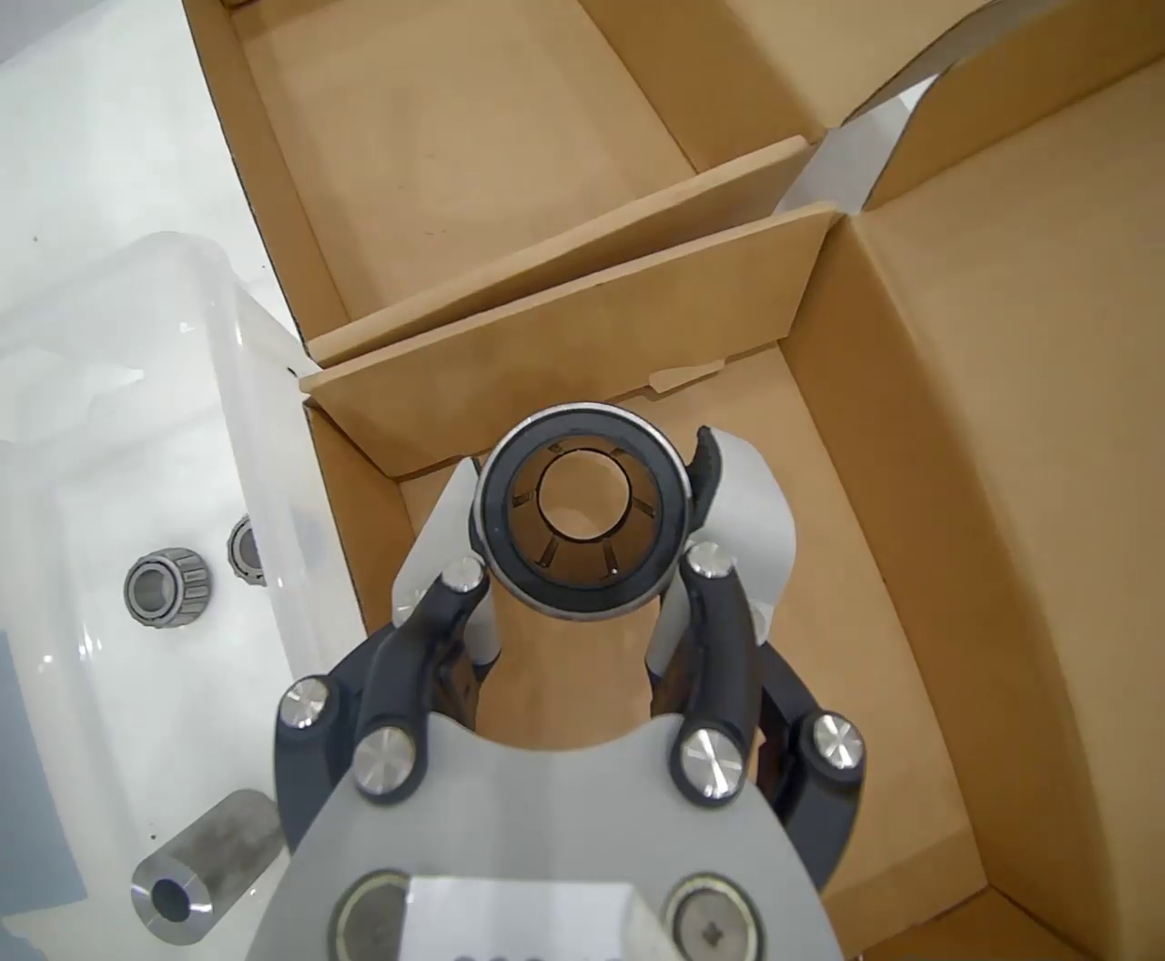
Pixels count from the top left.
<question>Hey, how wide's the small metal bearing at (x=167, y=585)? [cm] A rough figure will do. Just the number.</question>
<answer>4</answer>
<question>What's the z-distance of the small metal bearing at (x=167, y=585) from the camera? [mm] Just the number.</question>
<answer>197</answer>
